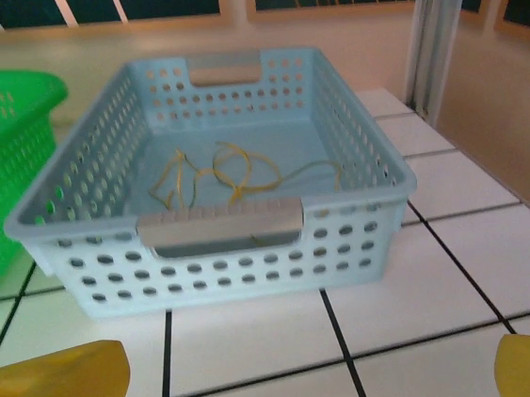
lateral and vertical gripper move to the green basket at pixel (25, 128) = 19 cm to the left; 2 cm up
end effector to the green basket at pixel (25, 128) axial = 19 cm
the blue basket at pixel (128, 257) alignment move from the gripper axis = 9 cm to the left; 3 cm down
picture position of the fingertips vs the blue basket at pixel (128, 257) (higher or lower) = lower
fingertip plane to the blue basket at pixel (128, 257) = 10 cm
